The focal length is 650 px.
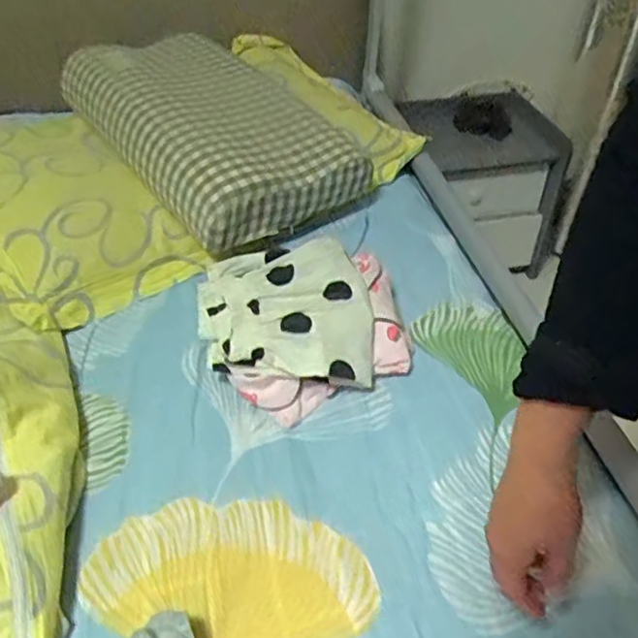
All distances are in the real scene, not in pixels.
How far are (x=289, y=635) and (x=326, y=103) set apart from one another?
2.679 ft

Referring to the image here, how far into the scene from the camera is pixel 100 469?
69.0 cm

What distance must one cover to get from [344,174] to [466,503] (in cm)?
48.7

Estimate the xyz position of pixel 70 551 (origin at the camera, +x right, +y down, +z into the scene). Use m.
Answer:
(-0.240, 0.224, 0.624)

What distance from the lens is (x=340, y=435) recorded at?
716mm

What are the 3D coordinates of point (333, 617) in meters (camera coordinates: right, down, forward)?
(0.012, 0.260, 0.563)

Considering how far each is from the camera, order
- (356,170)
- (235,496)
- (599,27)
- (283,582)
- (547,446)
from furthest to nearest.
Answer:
1. (599,27)
2. (356,170)
3. (235,496)
4. (283,582)
5. (547,446)

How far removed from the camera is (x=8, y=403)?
2.158 ft

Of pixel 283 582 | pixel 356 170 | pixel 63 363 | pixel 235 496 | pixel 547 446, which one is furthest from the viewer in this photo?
pixel 356 170

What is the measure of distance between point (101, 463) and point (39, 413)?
8.4 centimetres

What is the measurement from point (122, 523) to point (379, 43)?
3.239 ft

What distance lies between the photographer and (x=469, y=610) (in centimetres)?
56.3

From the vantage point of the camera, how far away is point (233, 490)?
66.7cm

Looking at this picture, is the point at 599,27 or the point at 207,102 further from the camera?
the point at 599,27

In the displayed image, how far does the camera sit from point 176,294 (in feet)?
2.88

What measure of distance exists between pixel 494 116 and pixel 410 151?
1.726 feet

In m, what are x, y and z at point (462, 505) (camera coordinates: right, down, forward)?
(0.140, 0.183, 0.632)

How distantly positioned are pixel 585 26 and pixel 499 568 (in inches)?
51.16

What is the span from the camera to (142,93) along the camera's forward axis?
98.2cm

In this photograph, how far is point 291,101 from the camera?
3.343 feet

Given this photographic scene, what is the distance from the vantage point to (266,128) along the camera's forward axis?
0.95 m

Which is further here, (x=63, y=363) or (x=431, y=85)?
(x=431, y=85)

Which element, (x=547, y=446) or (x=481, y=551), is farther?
(x=481, y=551)
